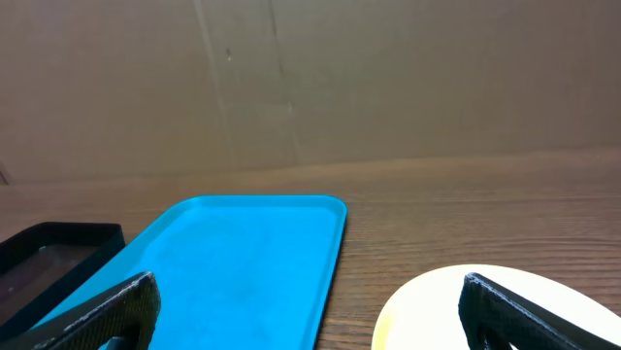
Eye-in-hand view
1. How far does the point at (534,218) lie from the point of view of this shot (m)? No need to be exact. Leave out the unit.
0.39
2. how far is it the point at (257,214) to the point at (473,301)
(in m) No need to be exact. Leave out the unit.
0.43
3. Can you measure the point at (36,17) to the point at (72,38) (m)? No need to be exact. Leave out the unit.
0.08
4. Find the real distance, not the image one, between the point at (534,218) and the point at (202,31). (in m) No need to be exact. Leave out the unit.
0.61
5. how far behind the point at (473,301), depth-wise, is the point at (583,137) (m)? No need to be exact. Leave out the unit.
0.45
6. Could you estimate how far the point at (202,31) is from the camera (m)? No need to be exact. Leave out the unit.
0.58
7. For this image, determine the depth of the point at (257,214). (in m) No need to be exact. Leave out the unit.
0.50
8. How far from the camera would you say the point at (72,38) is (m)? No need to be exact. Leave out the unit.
0.64
